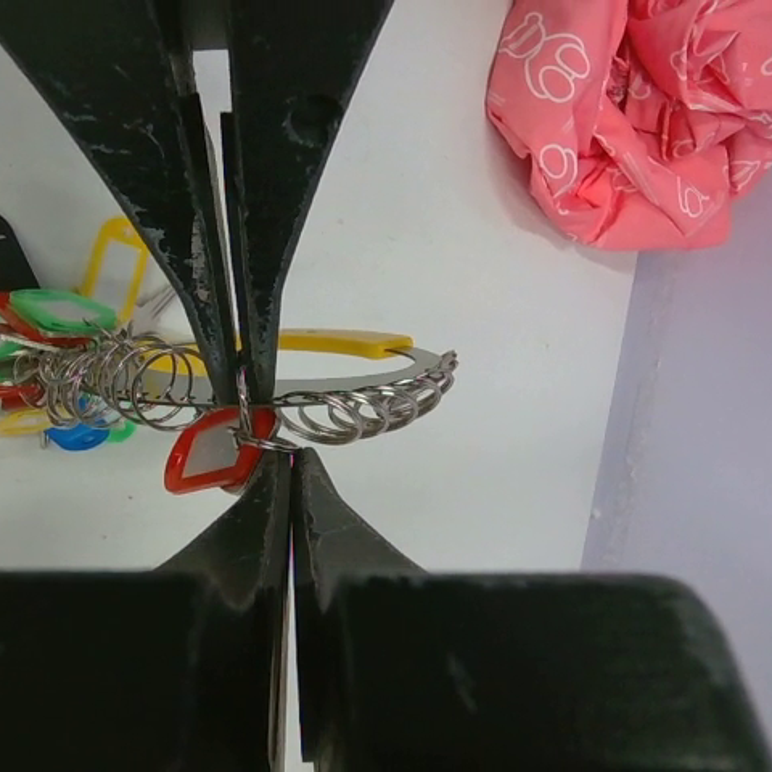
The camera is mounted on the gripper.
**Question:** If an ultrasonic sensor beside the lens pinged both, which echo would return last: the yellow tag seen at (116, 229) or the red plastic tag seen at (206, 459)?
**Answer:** the yellow tag

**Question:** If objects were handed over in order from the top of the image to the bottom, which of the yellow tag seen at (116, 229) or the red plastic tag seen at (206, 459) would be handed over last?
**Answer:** the red plastic tag

